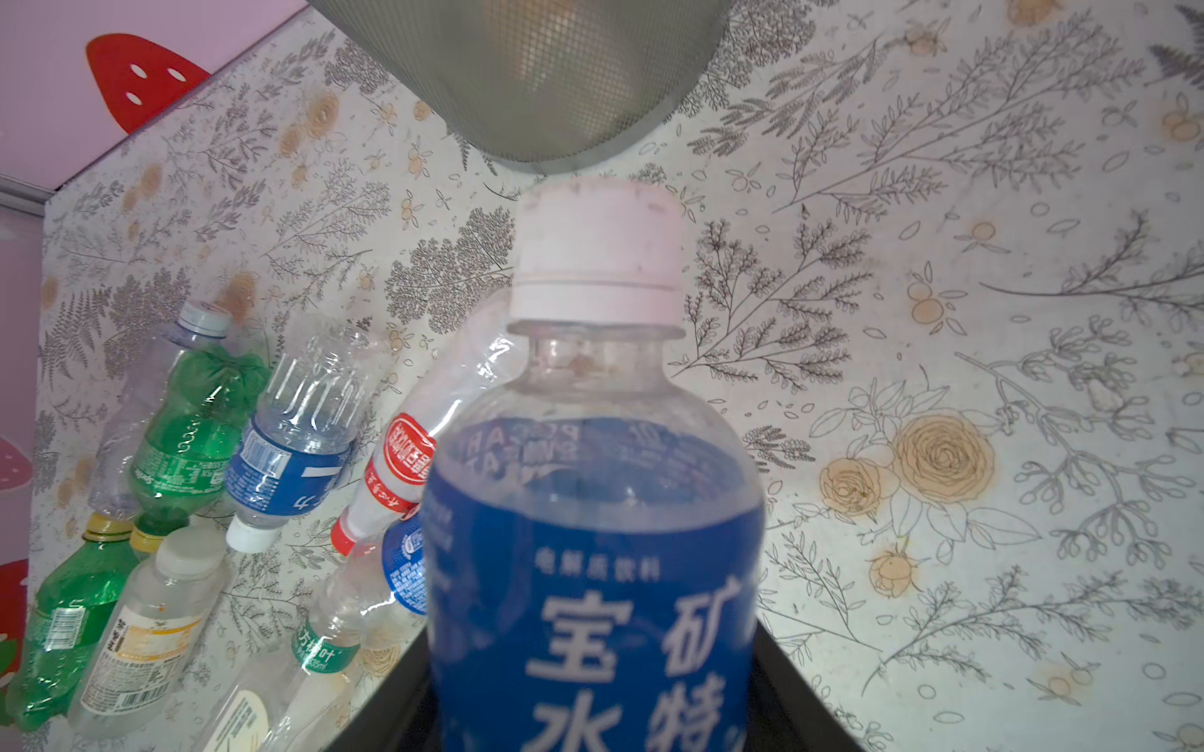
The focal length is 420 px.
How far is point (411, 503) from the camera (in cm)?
25.9
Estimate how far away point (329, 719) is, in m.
0.306
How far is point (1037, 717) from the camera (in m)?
0.178
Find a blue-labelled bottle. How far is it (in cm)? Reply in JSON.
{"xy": [591, 664], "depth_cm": 4.9}
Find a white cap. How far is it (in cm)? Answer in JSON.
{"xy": [596, 230], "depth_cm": 6.2}
